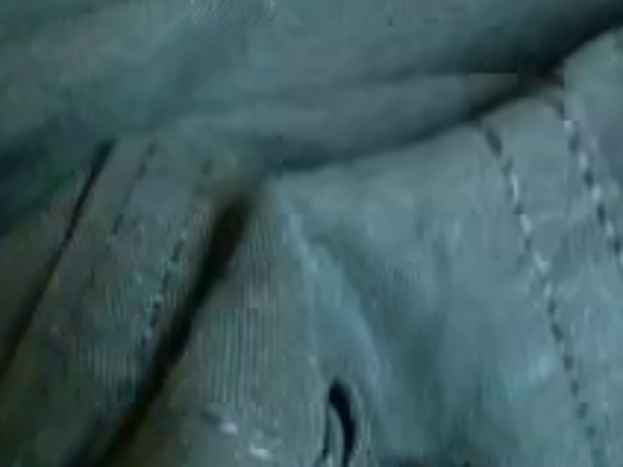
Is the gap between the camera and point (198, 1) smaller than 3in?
Nope.
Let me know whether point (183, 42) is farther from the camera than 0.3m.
Nope.
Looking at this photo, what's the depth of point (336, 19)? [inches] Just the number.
5.6
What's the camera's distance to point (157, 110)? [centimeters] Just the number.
13.3
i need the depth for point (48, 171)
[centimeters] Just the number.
12.9
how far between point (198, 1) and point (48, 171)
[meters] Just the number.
0.032
